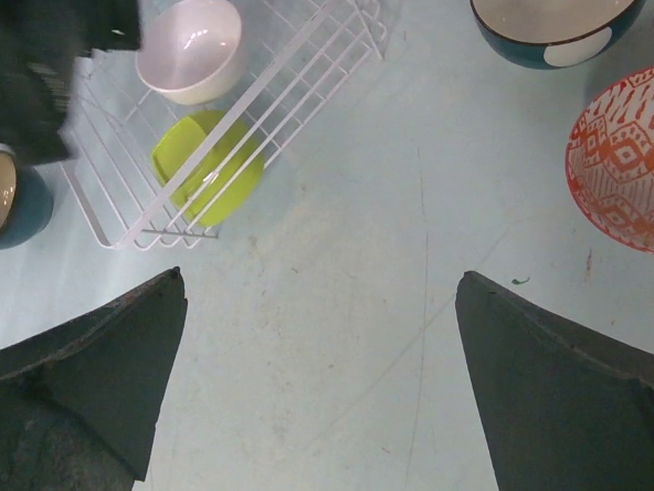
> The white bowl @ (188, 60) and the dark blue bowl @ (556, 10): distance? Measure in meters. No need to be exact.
I get 0.34 meters.
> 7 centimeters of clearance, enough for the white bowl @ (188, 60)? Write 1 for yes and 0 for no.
0
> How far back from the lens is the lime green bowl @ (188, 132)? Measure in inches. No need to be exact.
Approximately 17 inches.
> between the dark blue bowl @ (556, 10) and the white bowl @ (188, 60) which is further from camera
The white bowl is farther.
